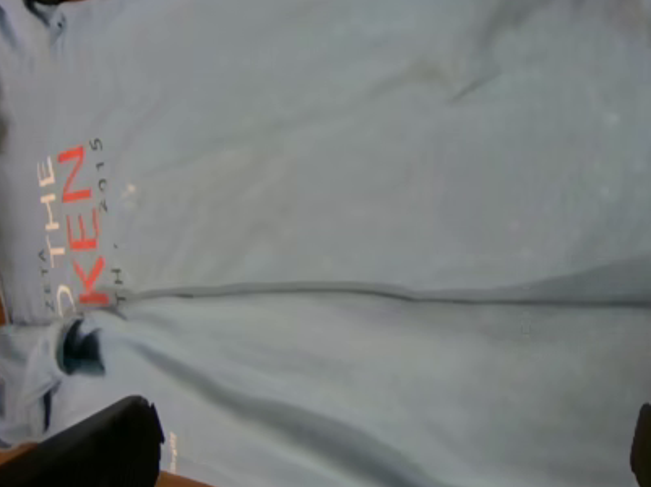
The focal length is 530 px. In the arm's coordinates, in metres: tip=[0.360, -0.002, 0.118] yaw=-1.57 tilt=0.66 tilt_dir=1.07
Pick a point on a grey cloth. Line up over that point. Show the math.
Grey cloth: pixel (435, 181)
Going straight down, the gripper lands at: (585, 291)
Offset right in the picture: about -0.067 m
Offset up in the picture: about 0.040 m
Picture right, in the arm's axes = (cos(yaw), sin(yaw)) = (cos(-1.57), sin(-1.57)) = (0.001, -1.000)
Picture up, in the arm's axes = (-sin(yaw), cos(yaw)) = (1.000, 0.001)
Move = offset right * picture right + offset up * picture up = -0.067 * (0.001, -1.000) + 0.040 * (1.000, 0.001) = (0.040, 0.067) m
New position = tip + move = (0.360, -0.002) + (0.040, 0.067) = (0.400, 0.065) m
Distance to move = sqrt(0.040^2 + 0.067^2) = 0.078 m
Lined up before moving (within 0.02 m)? 0.078 >= 0.02, so no
